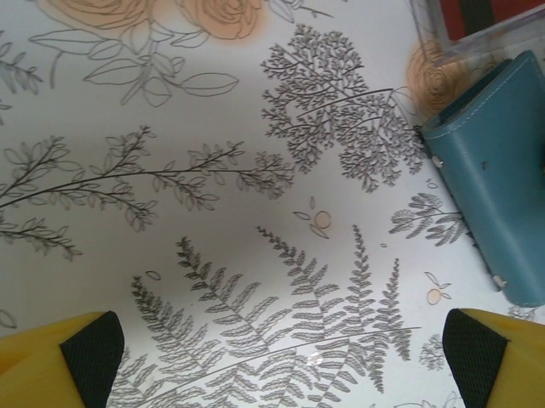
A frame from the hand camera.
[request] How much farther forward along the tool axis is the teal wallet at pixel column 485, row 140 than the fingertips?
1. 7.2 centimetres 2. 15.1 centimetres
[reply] 1. 7.2 centimetres
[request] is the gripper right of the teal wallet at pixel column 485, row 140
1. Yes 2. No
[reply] 2. No
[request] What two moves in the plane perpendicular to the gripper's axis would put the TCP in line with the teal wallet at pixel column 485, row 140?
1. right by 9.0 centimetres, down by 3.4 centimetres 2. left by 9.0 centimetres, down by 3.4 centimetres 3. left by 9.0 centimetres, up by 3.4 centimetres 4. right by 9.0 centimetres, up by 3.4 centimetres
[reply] 4. right by 9.0 centimetres, up by 3.4 centimetres
